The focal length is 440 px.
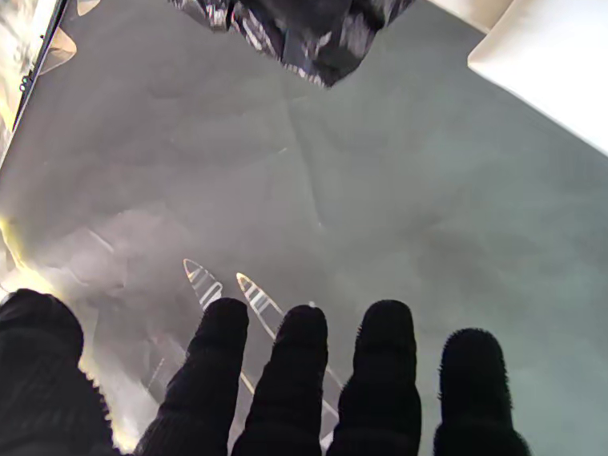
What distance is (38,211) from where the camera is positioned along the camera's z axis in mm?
975

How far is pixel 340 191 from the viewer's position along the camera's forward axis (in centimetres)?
67.5

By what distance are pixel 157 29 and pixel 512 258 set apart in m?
0.73

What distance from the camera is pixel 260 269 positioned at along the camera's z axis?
0.73 meters

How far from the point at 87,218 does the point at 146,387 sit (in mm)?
384

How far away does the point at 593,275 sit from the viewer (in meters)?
0.54

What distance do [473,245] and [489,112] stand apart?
171 millimetres

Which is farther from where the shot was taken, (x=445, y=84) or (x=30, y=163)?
(x=30, y=163)

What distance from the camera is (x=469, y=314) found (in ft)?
1.91

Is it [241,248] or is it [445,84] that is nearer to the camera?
[445,84]

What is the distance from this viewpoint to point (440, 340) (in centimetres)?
59.1

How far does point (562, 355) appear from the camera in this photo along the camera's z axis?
53.8 centimetres

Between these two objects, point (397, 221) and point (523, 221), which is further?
point (397, 221)

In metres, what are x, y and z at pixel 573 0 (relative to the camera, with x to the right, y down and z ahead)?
(0.309, -0.261, 0.551)

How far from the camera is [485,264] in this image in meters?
0.58

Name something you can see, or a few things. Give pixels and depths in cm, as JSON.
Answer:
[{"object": "bag", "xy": [299, 1], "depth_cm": 17.8}]

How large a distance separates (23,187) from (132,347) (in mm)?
523

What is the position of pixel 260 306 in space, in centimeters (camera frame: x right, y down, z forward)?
(-7.3, 13.1, 71.8)
